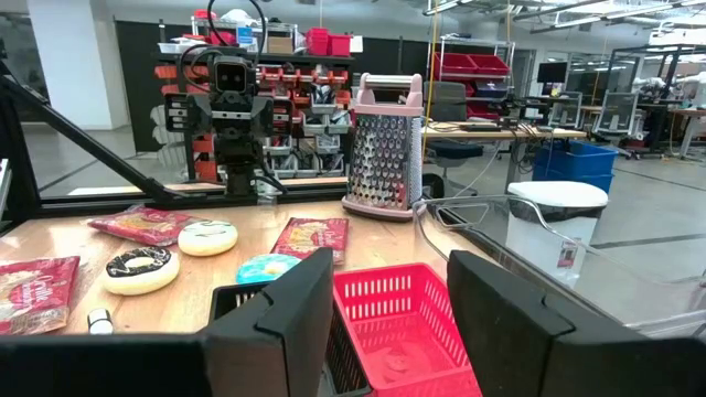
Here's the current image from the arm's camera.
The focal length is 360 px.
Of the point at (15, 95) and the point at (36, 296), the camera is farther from the point at (15, 95).
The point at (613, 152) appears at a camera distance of 2.92 meters.
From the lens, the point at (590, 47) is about 4.94 meters away.
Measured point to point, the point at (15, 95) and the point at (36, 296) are 0.37 meters apart.
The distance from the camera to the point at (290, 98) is 2.24 meters.
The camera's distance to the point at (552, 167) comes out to 2.98 meters.
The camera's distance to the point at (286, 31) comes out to 2.32 meters.
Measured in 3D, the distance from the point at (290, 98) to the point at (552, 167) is 2.22 meters.
